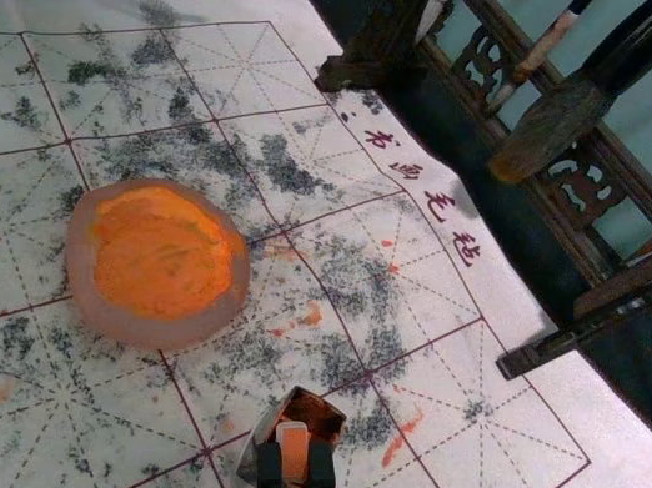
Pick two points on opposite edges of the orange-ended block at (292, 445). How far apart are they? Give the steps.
Physical span ≈ 2.0 cm
Endpoints: (292, 421), (292, 486)
Span in the image = 486 - 421 = 65 px
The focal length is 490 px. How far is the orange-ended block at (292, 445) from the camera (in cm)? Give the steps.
Depth = focal length * physical span / span in the image = 490 * 2.0 / 65 = 15.1 cm
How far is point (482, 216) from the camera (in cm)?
35.3
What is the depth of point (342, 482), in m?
0.24
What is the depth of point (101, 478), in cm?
21.0
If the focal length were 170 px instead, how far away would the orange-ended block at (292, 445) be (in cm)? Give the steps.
Depth = focal length * physical span / span in the image = 170 * 2.0 / 65 = 5.2 cm
